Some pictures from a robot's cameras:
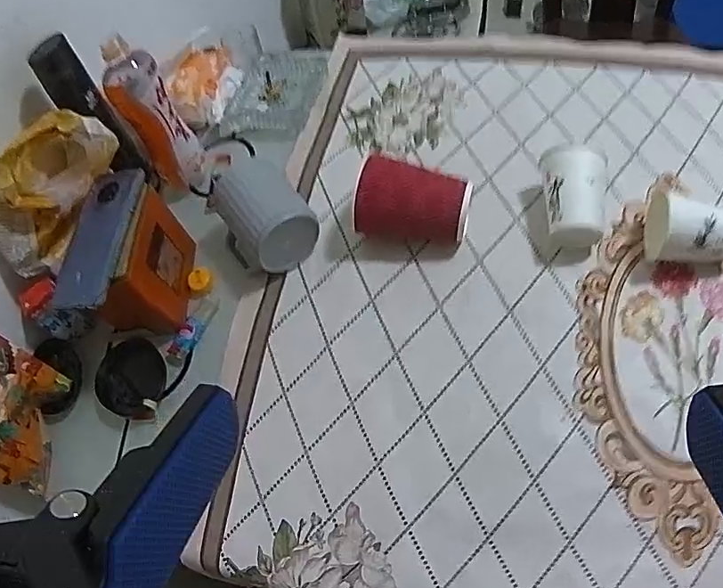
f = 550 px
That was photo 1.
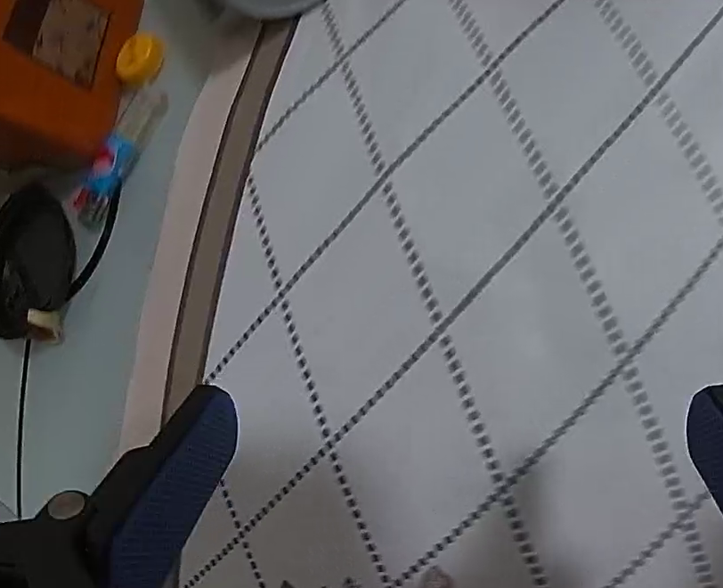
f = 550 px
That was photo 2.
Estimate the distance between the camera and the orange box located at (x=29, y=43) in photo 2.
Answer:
21.8 cm
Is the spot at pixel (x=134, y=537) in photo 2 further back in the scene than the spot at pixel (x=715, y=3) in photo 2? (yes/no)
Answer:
no
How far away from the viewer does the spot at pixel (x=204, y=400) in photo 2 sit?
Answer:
10.7 cm
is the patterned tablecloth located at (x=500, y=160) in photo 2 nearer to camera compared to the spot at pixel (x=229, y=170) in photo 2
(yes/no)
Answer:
yes
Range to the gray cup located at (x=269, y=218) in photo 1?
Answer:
53.3 cm
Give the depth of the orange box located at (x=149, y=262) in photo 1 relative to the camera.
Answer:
53.1 cm
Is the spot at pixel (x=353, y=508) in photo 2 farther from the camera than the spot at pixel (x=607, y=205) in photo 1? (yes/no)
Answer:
no
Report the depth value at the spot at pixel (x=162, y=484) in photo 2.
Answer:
8.7 cm
